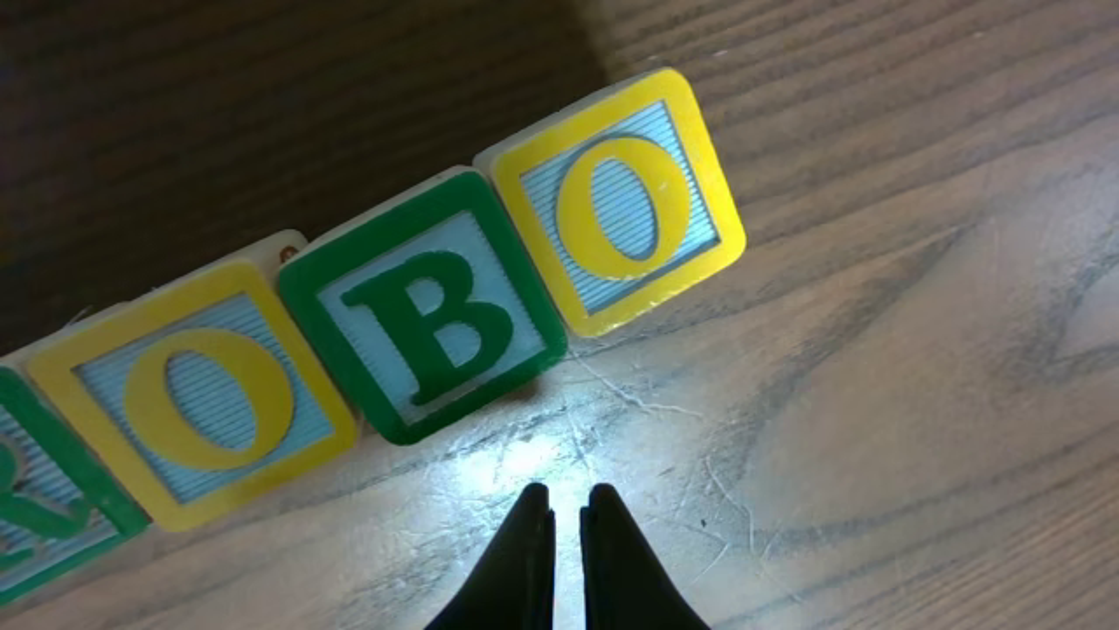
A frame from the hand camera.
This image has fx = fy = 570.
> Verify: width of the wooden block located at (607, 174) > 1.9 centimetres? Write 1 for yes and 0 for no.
1
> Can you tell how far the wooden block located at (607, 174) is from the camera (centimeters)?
7.8
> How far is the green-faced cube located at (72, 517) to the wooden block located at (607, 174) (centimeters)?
8.3
